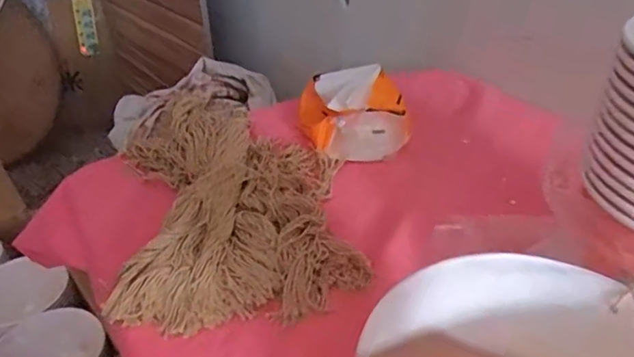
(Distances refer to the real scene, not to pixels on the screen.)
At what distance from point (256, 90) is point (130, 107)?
0.34 metres

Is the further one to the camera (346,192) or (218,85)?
(218,85)

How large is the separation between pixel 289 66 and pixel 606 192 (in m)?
1.51

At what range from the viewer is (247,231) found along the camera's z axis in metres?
0.49

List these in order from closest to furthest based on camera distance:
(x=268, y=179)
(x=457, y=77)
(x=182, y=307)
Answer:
(x=182, y=307), (x=268, y=179), (x=457, y=77)

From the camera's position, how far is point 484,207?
0.60 meters

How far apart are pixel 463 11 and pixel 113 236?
29.85 inches

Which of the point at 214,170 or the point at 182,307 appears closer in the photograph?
the point at 182,307

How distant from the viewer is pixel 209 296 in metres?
0.45

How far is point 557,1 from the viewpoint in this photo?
1017 mm

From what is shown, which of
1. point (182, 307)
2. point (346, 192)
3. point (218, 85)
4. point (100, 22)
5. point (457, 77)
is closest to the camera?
point (182, 307)

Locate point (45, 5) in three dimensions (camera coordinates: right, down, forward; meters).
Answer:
(-1.086, -0.690, 2.157)

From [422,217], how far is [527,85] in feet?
1.96

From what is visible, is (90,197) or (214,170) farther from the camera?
(90,197)

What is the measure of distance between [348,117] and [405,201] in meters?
0.15

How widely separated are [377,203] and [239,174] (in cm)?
14.9

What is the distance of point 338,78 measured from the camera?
68.2 centimetres

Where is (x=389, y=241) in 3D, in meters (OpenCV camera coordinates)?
(0.070, 0.061, 0.518)

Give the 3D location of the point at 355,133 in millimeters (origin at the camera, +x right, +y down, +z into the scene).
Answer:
(47, -55, 652)

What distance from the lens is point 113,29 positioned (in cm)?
231.5

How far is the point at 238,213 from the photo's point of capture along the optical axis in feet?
1.64

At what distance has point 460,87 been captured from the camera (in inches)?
32.30

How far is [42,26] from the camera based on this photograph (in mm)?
2191
